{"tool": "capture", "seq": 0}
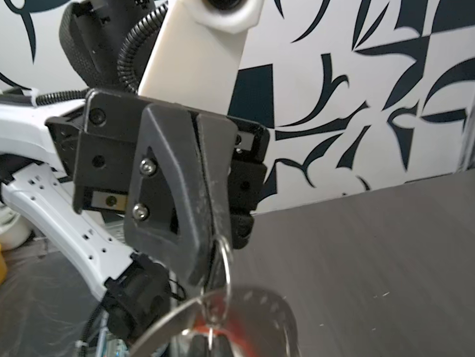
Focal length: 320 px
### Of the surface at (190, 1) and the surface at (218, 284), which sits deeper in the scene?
the surface at (190, 1)

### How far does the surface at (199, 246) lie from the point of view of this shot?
10 cm

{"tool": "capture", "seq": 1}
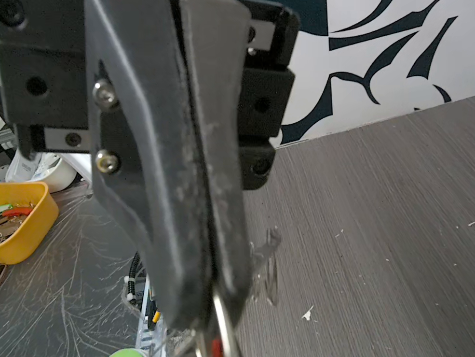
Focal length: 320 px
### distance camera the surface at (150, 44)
7 cm

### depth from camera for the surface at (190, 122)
6 cm

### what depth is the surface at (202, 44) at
8 cm

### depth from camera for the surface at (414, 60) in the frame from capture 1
65 cm

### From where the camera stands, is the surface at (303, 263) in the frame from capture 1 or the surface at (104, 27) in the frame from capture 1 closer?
the surface at (104, 27) in the frame from capture 1

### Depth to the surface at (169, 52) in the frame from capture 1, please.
7 cm

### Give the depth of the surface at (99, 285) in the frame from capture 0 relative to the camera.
41 cm

